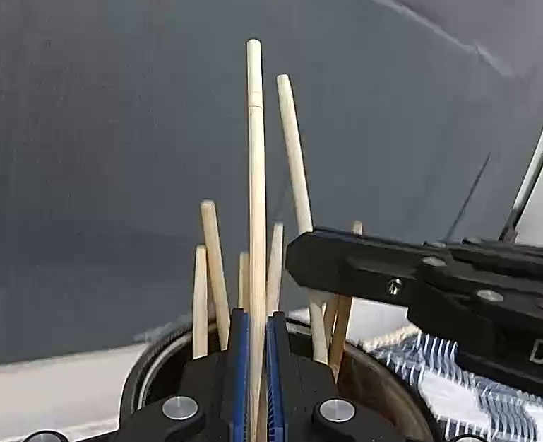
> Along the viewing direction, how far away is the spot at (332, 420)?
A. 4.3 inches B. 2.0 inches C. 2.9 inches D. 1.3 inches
C
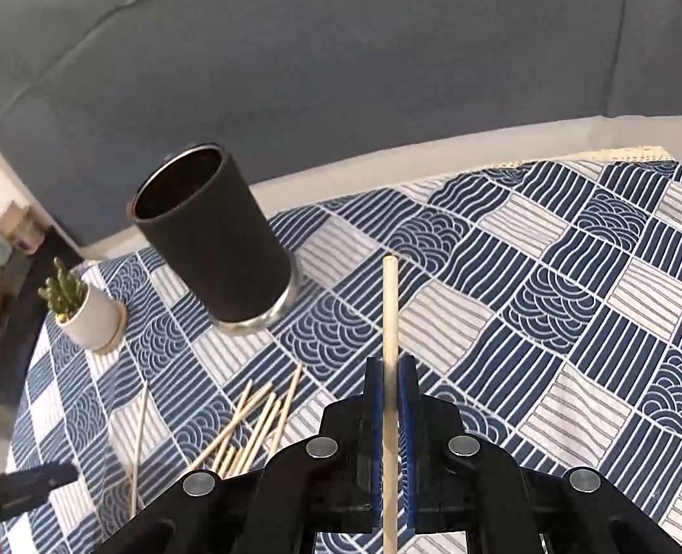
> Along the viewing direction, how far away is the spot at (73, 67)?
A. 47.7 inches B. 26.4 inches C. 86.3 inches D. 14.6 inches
D
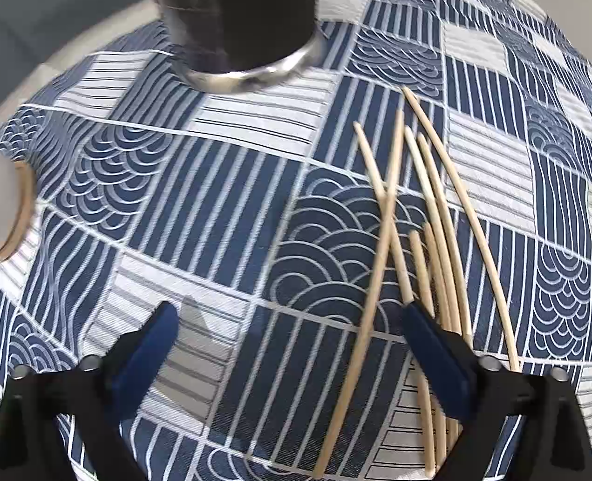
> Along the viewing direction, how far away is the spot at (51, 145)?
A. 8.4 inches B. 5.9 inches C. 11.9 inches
B
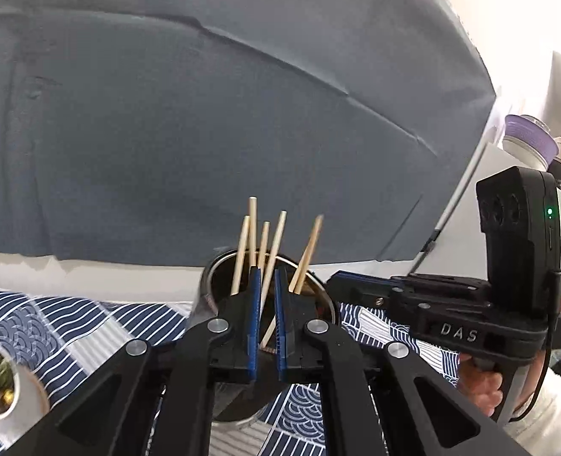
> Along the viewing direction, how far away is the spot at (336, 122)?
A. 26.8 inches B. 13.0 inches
B
